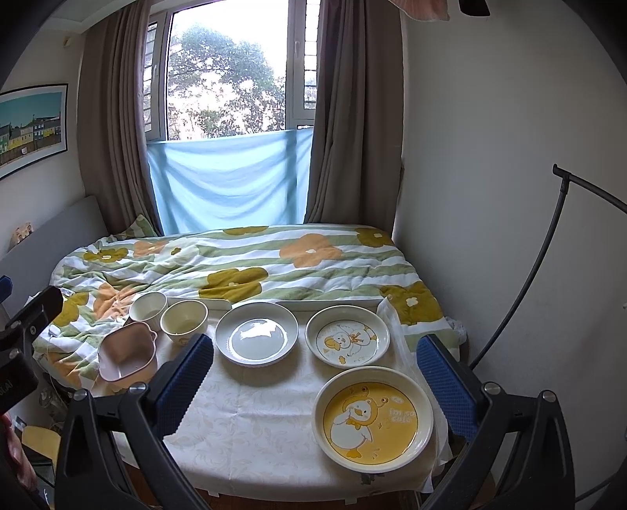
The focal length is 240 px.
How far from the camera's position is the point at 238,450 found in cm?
27.9

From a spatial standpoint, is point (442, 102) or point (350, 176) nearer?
point (442, 102)

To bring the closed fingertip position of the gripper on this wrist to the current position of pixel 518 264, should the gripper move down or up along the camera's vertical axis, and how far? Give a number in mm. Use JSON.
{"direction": "up", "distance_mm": 43}

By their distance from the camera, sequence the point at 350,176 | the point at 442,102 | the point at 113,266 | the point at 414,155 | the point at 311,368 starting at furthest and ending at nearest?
the point at 350,176, the point at 414,155, the point at 113,266, the point at 442,102, the point at 311,368

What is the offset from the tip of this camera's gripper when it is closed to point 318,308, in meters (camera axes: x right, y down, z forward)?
(0.009, 0.062, 0.431)

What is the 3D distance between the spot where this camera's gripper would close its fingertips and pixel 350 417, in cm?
29.7

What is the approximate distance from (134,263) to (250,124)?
1.095m

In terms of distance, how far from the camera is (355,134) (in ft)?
4.103

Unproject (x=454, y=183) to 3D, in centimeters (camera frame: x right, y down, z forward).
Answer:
(59.8, -35.6, 85.1)

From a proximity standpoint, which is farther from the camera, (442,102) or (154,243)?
(154,243)

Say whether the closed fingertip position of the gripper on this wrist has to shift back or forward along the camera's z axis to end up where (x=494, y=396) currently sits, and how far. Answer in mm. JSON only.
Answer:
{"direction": "back", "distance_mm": 70}

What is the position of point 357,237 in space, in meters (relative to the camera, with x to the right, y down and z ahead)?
(0.236, -0.156, 1.280)

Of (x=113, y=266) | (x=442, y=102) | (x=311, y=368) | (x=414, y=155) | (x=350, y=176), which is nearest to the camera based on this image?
(x=311, y=368)

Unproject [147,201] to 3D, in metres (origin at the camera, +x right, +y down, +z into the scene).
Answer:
(-1.180, -0.465, 1.356)

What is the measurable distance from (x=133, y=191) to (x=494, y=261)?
201.3 centimetres

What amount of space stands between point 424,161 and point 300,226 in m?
0.776

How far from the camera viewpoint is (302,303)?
55.6 cm

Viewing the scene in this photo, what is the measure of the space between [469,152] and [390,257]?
62.5 cm

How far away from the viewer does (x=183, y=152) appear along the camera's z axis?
4.232 ft

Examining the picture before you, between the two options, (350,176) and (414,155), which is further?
(350,176)

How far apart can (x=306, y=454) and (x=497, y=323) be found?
29.17 inches

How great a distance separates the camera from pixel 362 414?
0.336 meters

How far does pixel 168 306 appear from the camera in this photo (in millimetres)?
541

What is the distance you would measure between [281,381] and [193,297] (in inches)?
25.41

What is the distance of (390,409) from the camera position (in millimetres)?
340

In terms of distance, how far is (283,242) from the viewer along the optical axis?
1.220 meters

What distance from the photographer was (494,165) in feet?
1.965
